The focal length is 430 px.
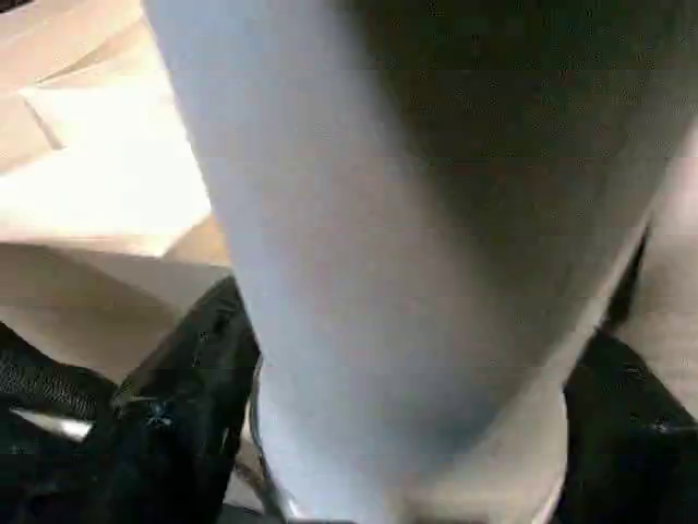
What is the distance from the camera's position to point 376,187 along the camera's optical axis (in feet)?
0.143

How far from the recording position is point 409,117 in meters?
0.039

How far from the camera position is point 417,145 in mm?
41

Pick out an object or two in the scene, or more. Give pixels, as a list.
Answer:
- leg (382, 218)

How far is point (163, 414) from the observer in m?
0.065

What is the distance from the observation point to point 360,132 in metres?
0.041

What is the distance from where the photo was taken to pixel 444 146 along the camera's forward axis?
41 millimetres

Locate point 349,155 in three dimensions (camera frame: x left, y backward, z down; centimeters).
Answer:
(0.0, -4.2, -1.1)

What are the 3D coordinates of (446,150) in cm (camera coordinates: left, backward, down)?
(-0.9, -4.1, -1.1)

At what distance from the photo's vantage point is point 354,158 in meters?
0.042

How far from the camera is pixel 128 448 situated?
0.199 ft
